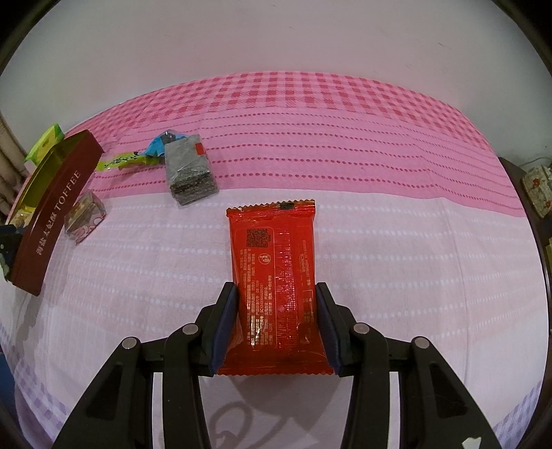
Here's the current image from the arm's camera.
**Question:** Which is farther away in this picture, the spot at (381, 192) or the spot at (361, 315)?
**Answer:** The spot at (381, 192) is deeper.

**Question:** distance from the spot at (314, 332) to the spot at (227, 381)? Answer in meters.
**Answer:** 0.063 m or so.

**Question:** Looking at this photo, what's the depth of the spot at (387, 121)? Answer in meters.
**Answer:** Roughly 0.209 m from the viewpoint.

